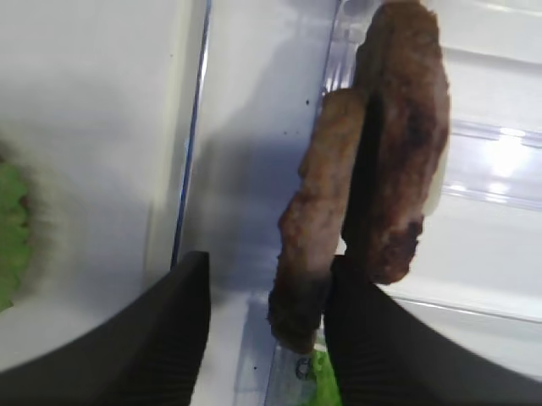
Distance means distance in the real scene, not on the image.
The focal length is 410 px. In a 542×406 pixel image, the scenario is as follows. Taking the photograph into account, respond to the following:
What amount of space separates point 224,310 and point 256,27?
0.14 metres

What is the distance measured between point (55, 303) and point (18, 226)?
51 millimetres

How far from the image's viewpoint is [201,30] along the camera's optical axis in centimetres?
19.1

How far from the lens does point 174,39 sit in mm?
192

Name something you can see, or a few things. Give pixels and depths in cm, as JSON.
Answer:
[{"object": "meat patty", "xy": [318, 229], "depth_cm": 10.7}]

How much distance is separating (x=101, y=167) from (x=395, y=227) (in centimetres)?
15.1

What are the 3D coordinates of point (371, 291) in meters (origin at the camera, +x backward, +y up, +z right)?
(-0.094, -0.023, 0.022)

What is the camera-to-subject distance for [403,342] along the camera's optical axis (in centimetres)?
7.3

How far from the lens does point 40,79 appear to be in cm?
19.9

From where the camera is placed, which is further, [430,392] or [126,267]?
[126,267]

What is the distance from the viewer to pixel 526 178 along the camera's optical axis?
0.20 m

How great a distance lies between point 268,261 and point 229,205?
35mm

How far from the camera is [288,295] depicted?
11.5cm

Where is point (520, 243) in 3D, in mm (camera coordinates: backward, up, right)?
(-199, -25, 118)

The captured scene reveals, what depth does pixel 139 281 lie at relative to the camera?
21.3 centimetres

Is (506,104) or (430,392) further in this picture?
(506,104)

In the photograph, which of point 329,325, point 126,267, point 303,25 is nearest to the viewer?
point 329,325

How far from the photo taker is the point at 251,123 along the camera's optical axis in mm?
199
